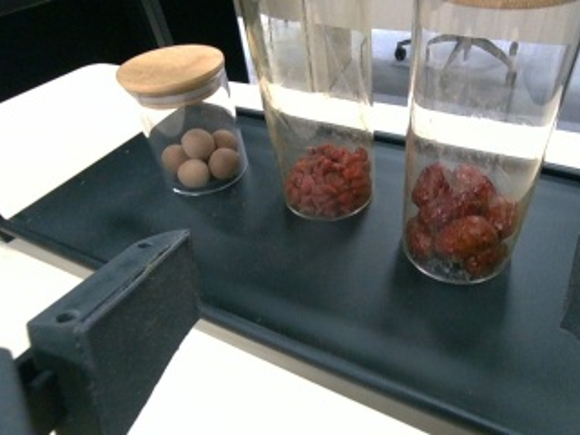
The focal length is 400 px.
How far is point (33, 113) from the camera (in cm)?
43.4
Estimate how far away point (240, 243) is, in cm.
25.3
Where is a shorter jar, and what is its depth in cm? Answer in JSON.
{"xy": [173, 77], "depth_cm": 23.8}
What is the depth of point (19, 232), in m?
0.265
